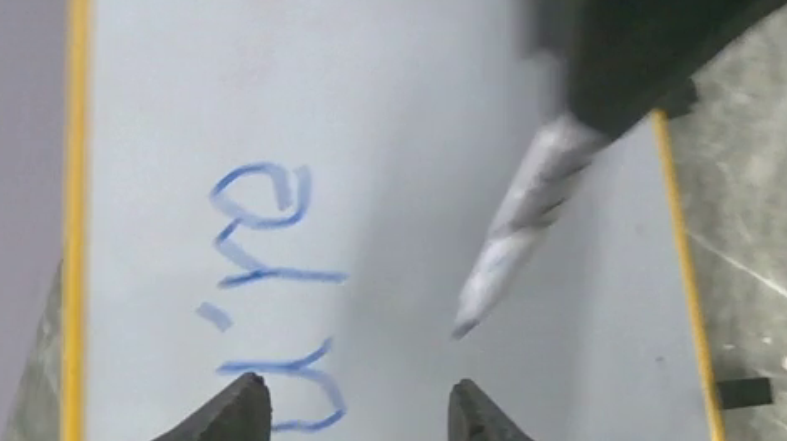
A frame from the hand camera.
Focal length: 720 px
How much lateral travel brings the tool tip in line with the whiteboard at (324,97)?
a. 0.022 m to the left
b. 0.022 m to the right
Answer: a.
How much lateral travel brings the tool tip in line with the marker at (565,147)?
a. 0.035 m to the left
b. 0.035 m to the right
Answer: b.
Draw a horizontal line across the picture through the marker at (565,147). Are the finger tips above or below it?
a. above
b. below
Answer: b.
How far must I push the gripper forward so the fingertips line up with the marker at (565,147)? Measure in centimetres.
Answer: 1.5 cm
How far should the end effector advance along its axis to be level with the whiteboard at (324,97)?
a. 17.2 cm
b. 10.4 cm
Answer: a.
